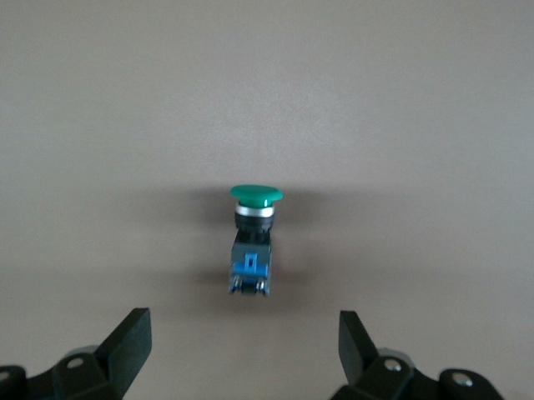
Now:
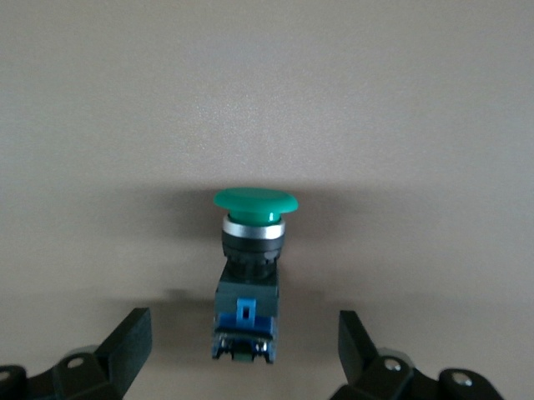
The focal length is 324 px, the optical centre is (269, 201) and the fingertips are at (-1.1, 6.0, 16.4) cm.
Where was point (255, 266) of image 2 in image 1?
[256, 233]
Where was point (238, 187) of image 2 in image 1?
[243, 184]
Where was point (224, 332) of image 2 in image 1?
[237, 275]
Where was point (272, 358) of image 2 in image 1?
[267, 293]
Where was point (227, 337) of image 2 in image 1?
[239, 278]
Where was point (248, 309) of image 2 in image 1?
[252, 260]
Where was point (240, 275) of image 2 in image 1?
[247, 239]
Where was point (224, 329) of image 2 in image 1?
[237, 273]
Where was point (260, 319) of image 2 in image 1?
[259, 266]
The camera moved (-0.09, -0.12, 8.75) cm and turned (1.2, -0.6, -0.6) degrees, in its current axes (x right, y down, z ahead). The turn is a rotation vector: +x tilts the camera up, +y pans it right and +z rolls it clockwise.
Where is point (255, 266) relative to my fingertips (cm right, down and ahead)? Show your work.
Match in image 1: (256, 233)
Lens distortion: small
Corrected for the turn = (256, 233) rotated by (-1.2, 0.6, 0.6) degrees = (259, 240)
Parallax in y = 240 - 266 = -26 px
Pixels from centre = 240 - 201 = 39 px
Depth = (focal length · move down - pixels from centre · move ahead) / parallax = (324 · (-0.12) - 39 · 8.75) / (-26) = (-38.88 - 341.25) / (-26) = -380.13 / (-26) = 14.6 cm
Right of the camera = (x - centre x) · depth / focal length = (255 - 269) · 14.6 / 324 = -0.6 cm
Down from the camera = (y - centre y) · depth / focal length = (266 - 201) · 14.6 / 324 = 2.9 cm
Offset = (right, down, depth) - fingertips = (-0.6, 2.9, 14.6) - (-1.1, 6.0, 16.4) = (0.5, -3.1, -1.8) cm
Between the fingers? no
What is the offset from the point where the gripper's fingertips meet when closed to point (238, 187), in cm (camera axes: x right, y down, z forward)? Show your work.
Match in image 1: (243, 184)
Lens distortion: small, but the shift is too small to rely on once the turn is undone
Estimated depth ≈ 17.0 cm
Right of the camera = (x - centre x) · depth / focal length = (238 - 269) · 17.0 / 324 = -1.6 cm
Down from the camera = (y - centre y) · depth / focal length = (187 - 201) · 17.0 / 324 = -0.7 cm
Offset = (right, down, depth) - fingertips = (-1.6, -0.7, 17.0) - (-1.1, 6.0, 16.4) = (-0.5, -6.7, 0.6) cm
Between the fingers? no
